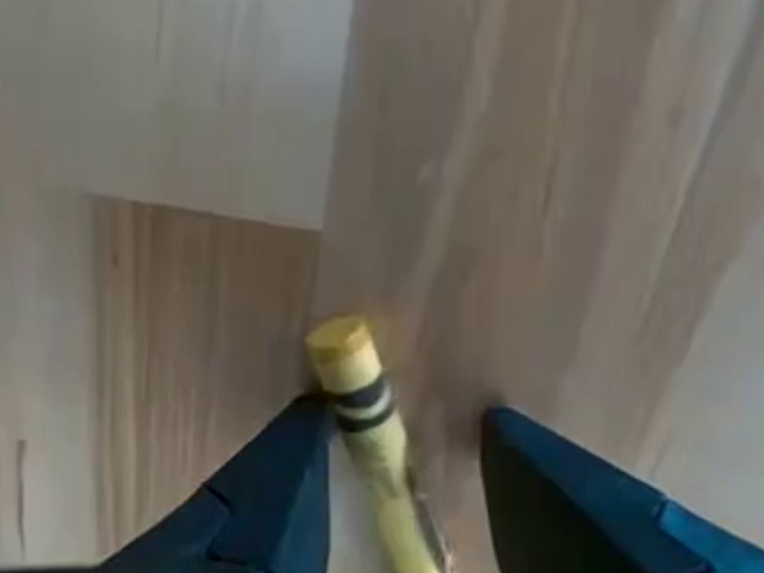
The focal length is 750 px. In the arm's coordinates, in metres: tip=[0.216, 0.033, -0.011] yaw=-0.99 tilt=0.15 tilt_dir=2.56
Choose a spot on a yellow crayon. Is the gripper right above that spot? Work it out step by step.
Yellow crayon: pixel (344, 350)
Going straight down, the gripper lands at: (425, 429)
Gap right in the image ~ -0.011 m
Gap up in the image ~ 0.014 m
Image right, in the arm's axes = (cos(yaw), sin(yaw)) = (cos(-0.99), sin(-0.99)) = (0.549, -0.836)
Image up, in the arm's axes = (-sin(yaw), cos(yaw)) = (0.836, 0.549)
Move = gap right * image right + gap up * image up = -0.011 * (0.549, -0.836) + 0.014 * (0.836, 0.549) = (0.006, 0.017) m
Goal = tip + move = (0.216, 0.033) + (0.006, 0.017) = (0.222, 0.050) m
Distance to move = sqrt(0.006**2 + 0.017**2) = 0.018 m
Lined up (within 0.02 m)? 0.018 < 0.02, so yes
